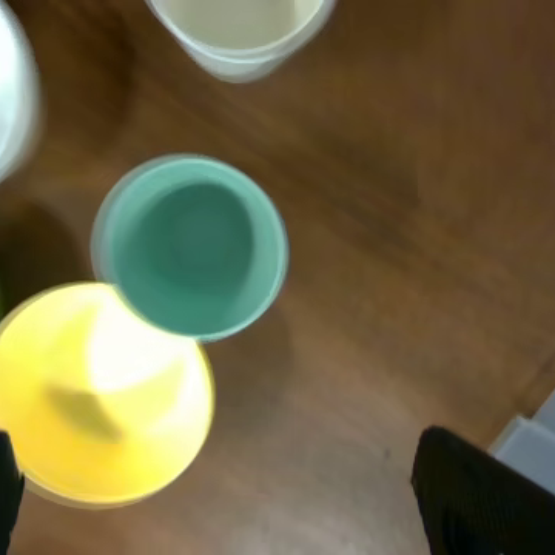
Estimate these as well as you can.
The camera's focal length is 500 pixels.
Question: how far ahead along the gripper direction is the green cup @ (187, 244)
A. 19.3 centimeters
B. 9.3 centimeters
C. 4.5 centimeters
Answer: A

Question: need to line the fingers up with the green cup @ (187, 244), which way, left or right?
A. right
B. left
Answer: B

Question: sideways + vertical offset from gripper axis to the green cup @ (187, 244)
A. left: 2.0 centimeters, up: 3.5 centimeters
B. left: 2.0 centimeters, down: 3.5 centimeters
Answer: B

